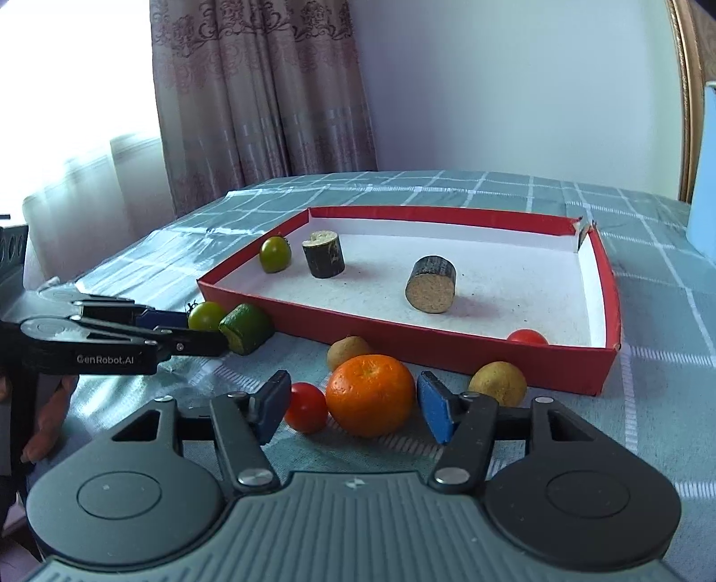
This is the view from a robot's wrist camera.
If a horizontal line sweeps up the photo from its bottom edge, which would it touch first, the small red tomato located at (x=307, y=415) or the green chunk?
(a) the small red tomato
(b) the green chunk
(a)
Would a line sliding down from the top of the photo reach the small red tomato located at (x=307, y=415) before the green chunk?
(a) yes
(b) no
(b)
